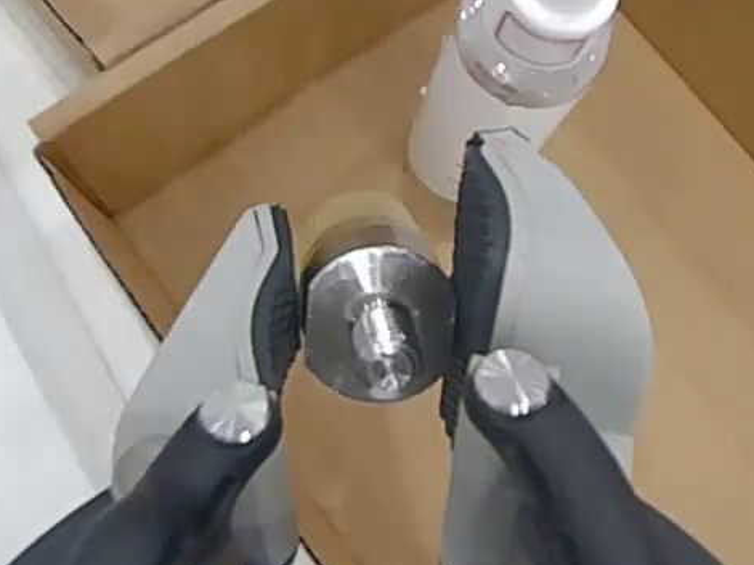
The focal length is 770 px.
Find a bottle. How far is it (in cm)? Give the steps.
Location: (525, 55)
Edge pixels: (461, 7), (600, 66)
Apparent size = √((600 − 461)² + (66 − 7)²) = 151 px
True size ≈ 3.6 cm
Depth = focal length × true size ÷ apparent size = 770 × 3.6 ÷ 151 = 18.4 cm
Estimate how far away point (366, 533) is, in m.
0.238
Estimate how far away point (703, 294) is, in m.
0.271
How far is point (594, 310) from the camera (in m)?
0.100
